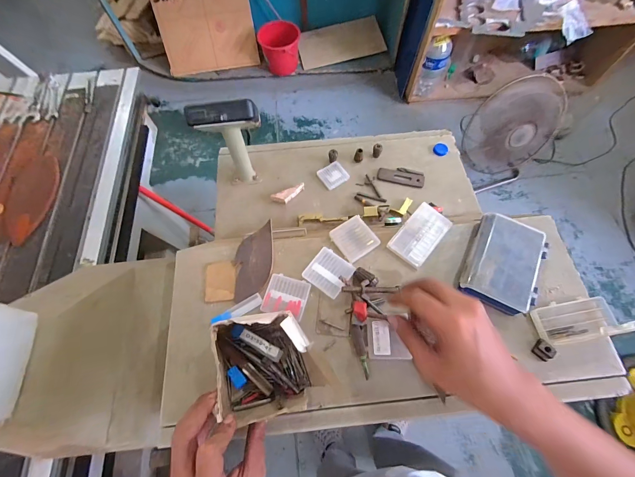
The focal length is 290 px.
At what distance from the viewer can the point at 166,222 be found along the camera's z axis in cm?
126.5

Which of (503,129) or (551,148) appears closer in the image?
(503,129)

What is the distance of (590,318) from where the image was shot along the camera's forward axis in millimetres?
366

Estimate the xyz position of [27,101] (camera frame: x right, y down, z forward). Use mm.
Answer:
(-1037, -490, 1043)

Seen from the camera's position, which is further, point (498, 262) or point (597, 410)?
point (597, 410)

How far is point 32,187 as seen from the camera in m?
0.878

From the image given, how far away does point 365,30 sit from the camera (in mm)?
2045

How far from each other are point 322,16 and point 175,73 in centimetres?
116.6

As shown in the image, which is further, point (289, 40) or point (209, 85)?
point (209, 85)

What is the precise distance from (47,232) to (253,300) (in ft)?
2.645

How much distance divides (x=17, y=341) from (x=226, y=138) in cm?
41.6

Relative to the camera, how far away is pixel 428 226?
41.3cm

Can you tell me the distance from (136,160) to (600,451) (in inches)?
50.07

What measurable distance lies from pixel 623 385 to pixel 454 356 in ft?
0.883

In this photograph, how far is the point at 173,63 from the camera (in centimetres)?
208.5

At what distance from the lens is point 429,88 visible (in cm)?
194.0

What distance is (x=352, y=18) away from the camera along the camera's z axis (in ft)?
6.833

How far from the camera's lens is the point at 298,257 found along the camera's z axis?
1.337 feet

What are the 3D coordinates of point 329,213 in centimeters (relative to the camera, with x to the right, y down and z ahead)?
(2.6, -5.2, 60.0)

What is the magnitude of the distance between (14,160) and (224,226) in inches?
34.57

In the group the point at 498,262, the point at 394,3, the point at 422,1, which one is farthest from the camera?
the point at 394,3

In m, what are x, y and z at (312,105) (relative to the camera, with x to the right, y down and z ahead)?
(-0.037, -0.908, 1.995)

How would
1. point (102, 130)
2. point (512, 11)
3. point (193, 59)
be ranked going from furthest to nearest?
point (193, 59) → point (512, 11) → point (102, 130)
